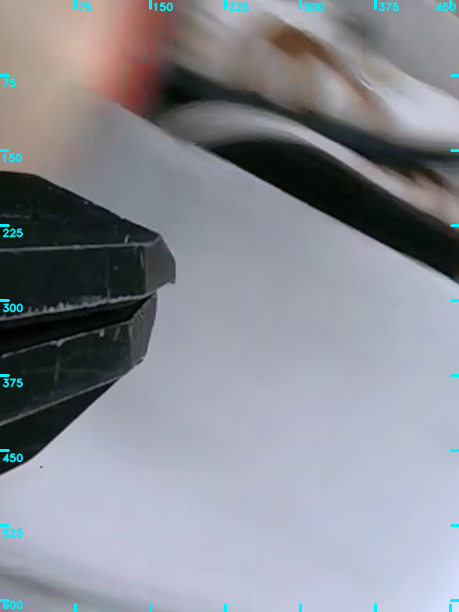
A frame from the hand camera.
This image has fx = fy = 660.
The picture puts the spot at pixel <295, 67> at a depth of 0.26 m.
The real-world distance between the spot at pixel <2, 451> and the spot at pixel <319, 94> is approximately 0.23 m.
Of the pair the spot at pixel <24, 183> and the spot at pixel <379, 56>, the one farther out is the spot at pixel <379, 56>.
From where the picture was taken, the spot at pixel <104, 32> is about 0.29 m away.
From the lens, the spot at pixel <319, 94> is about 0.26 m away.
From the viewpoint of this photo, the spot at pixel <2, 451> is 0.06 m away.
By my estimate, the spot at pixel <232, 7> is 0.25 m from the camera.
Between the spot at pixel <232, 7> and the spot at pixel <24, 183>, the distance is 0.22 m.
